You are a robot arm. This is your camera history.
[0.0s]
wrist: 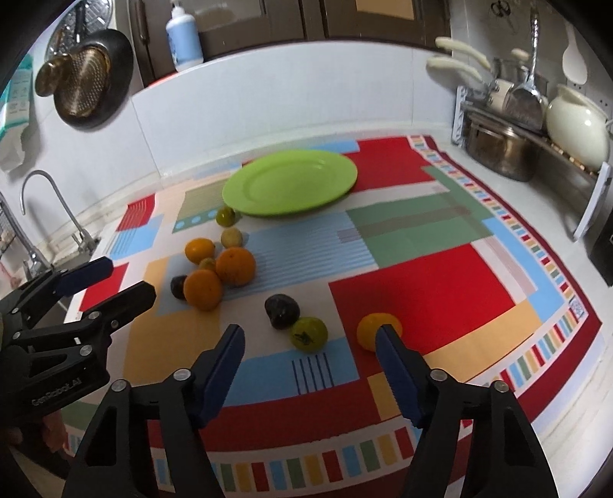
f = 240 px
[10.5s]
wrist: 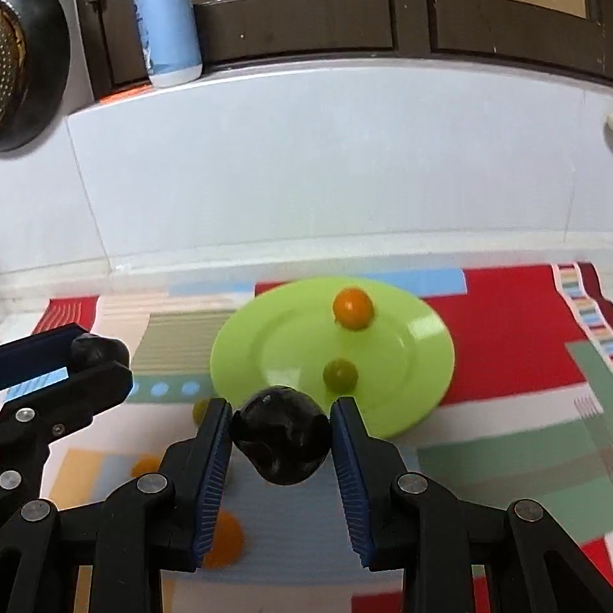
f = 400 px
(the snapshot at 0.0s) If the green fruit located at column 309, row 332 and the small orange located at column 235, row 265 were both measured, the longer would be the small orange.
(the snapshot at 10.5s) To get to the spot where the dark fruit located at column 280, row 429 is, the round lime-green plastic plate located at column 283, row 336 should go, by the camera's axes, 0.3 centimeters to the left, 0.2 centimeters down and 28.1 centimeters back.
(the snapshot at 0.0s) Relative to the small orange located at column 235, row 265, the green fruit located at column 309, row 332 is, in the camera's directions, 7.2 centimeters to the right, 5.0 centimeters down and 4.8 centimeters back.
